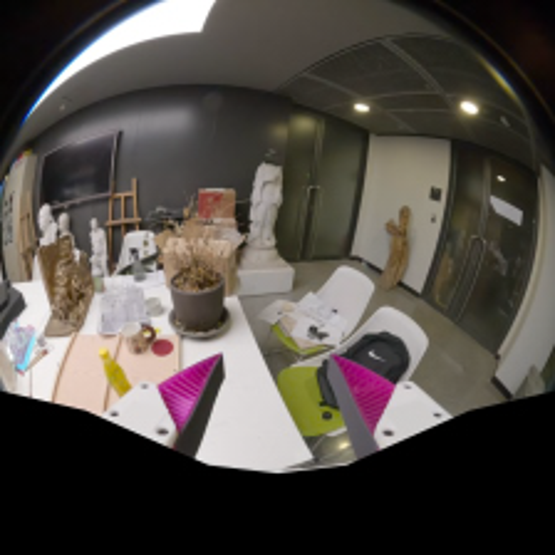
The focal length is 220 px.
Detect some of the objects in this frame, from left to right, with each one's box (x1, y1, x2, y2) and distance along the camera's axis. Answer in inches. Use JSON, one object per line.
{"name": "white statue", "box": [89, 218, 109, 278], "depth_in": 34.1}
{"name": "yellow bottle", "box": [99, 347, 131, 396], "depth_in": 15.3}
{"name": "wooden easel", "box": [104, 178, 141, 273], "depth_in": 86.5}
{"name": "white chair", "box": [116, 230, 156, 273], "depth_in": 74.7}
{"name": "dark red round lid", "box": [151, 339, 173, 357], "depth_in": 28.1}
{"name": "potted dry plant", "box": [168, 223, 225, 332], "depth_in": 31.2}
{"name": "white statue", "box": [248, 164, 282, 248], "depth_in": 94.7}
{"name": "white chair", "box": [270, 265, 374, 359], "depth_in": 58.3}
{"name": "black backpack", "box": [317, 332, 409, 409], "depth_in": 35.8}
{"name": "wooden statue", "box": [379, 206, 411, 290], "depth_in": 125.3}

